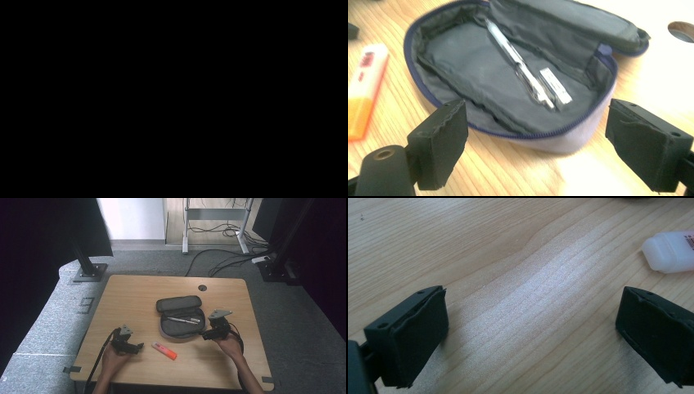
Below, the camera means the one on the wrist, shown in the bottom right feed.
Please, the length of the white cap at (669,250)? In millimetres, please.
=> 22mm
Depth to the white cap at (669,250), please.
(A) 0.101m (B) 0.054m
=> (A)
